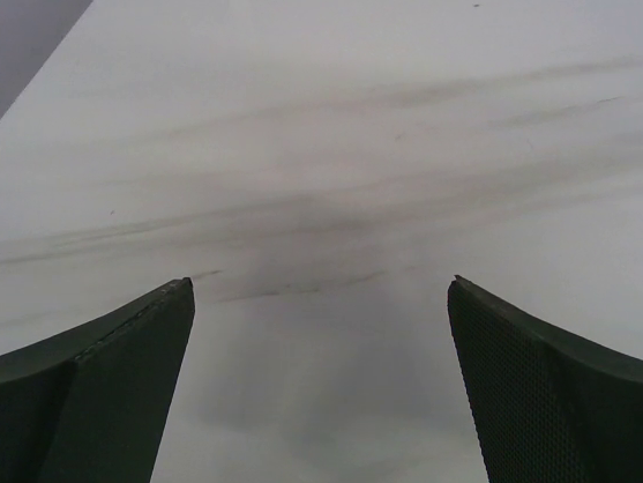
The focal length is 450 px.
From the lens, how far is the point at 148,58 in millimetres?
280

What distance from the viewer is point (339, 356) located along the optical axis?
0.19m

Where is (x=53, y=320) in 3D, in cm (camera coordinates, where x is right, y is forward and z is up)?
(-12.5, 20.9, -3.7)

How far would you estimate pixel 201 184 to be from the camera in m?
0.23

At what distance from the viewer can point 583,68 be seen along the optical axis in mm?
242

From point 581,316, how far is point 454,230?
63 mm

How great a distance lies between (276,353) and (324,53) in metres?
0.18

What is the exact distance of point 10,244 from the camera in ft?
0.75

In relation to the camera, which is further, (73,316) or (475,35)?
(475,35)

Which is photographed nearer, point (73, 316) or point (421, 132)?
point (73, 316)

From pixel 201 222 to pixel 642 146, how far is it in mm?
221

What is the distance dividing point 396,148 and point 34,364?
189 millimetres

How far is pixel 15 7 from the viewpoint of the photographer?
11.81 inches

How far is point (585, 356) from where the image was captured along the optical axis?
0.08 metres

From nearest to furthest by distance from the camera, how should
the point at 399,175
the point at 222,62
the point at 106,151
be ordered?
the point at 399,175, the point at 106,151, the point at 222,62

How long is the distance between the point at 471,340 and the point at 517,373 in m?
0.03

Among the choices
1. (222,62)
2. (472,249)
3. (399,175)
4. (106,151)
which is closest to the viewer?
(472,249)

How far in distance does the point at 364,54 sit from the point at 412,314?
0.16 m

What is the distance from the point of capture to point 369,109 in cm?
24.4

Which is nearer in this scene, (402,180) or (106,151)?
(402,180)

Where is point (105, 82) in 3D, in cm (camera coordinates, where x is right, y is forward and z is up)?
(-13.3, 27.4, 9.8)

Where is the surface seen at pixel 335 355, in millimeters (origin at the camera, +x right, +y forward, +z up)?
(6, 189, -47)

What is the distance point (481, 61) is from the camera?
25.1 centimetres
